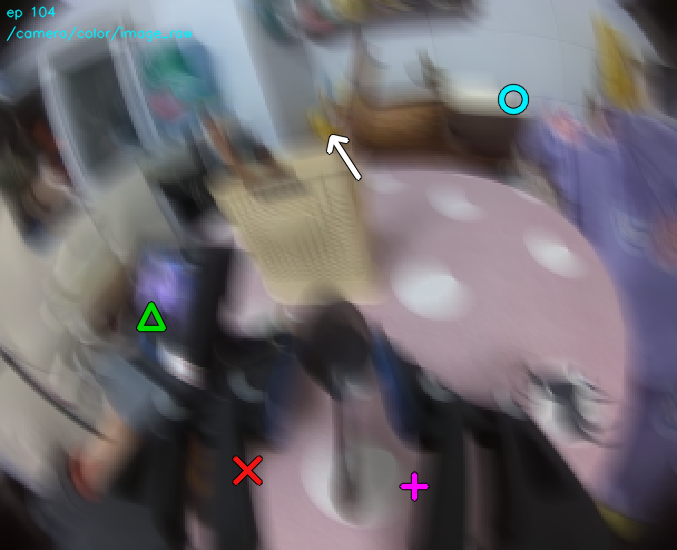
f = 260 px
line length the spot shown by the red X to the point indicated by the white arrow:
117 cm
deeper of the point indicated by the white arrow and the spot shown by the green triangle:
The point indicated by the white arrow
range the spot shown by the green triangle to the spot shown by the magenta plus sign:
21 cm
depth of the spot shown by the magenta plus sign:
13 cm
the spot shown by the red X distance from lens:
5 cm
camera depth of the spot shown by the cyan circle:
71 cm
